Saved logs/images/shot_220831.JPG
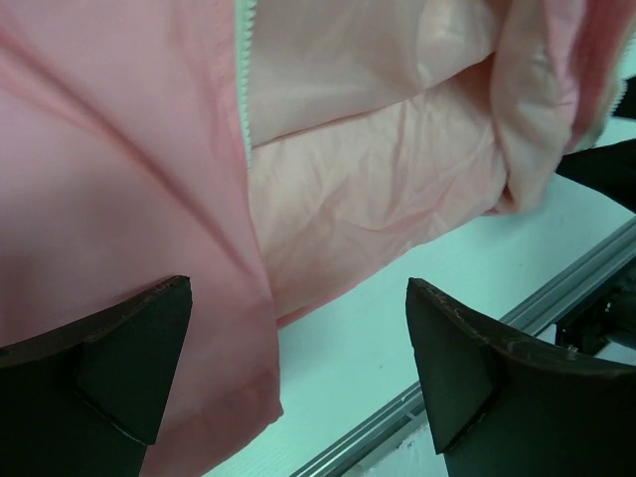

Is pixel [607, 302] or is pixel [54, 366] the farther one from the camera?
Pixel [607, 302].
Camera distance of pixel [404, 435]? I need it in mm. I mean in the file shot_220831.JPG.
Roughly 313mm.
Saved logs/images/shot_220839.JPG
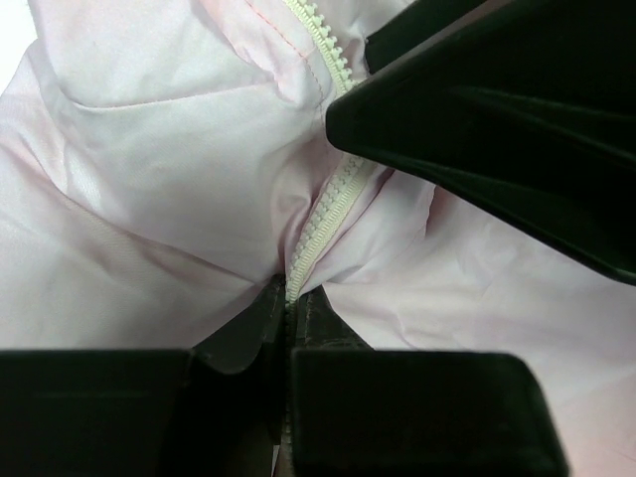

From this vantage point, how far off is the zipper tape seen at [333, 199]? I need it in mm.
Roughly 127mm.
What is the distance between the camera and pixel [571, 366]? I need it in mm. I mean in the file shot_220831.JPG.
Roughly 66mm.
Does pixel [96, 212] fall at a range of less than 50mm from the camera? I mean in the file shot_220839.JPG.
No.
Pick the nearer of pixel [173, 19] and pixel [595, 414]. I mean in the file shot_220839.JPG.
Pixel [173, 19].
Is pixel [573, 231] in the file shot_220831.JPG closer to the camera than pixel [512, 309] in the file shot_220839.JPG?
No.
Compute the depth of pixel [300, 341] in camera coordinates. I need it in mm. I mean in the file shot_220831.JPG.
Roughly 238mm.
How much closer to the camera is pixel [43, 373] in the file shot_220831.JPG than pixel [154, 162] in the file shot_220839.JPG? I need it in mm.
37mm.
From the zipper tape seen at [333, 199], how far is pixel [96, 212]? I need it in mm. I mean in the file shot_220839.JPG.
Roughly 74mm.
